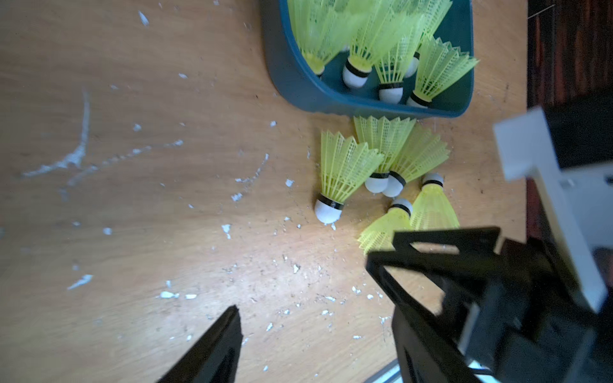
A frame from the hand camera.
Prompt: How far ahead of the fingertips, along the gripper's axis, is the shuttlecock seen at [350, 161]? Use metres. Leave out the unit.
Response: 0.122

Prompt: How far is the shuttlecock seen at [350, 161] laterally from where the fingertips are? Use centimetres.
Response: 3.5 to the right

